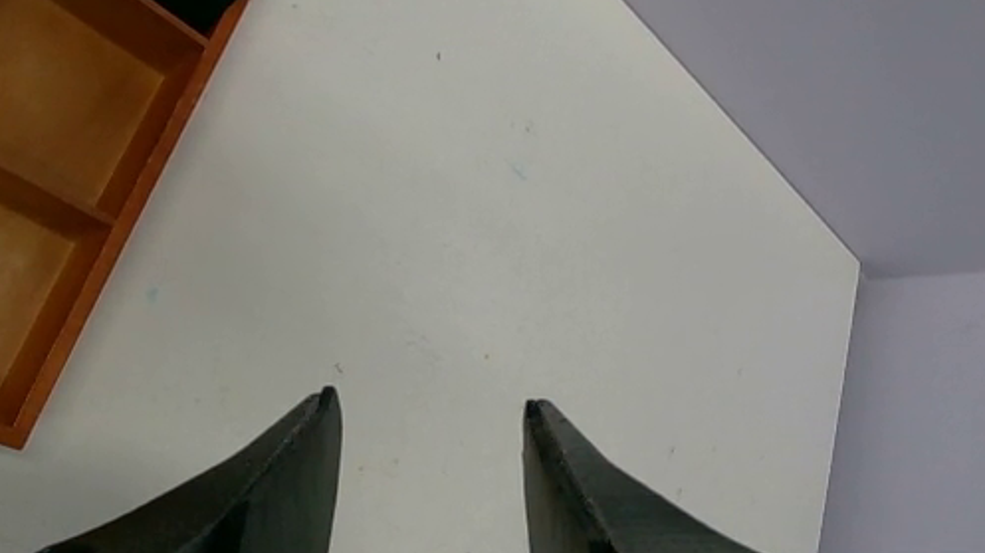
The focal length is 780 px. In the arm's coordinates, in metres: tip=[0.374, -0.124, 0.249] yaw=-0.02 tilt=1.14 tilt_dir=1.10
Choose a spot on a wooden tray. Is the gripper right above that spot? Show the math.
Wooden tray: at (16, 92)
Spot straight below the gripper: (59, 390)
Offset right in the image ≈ -0.022 m
Offset up in the image ≈ 0.121 m
Image right, in the arm's axes = (cos(yaw), sin(yaw)) = (cos(-0.02), sin(-0.02)) = (1.000, -0.020)
Image up, in the arm's axes = (-sin(yaw), cos(yaw)) = (0.020, 1.000)
Move = offset right * image right + offset up * image up = -0.022 * (1.000, -0.020) + 0.121 * (0.020, 1.000) = (-0.020, 0.121) m
Goal = tip + move = (0.374, -0.124) + (-0.020, 0.121) = (0.354, -0.003) m
Length of the move = sqrt((-0.020)^2 + 0.121^2) = 0.123 m
Lined up (within 0.02 m)? 0.123 >= 0.02, so no
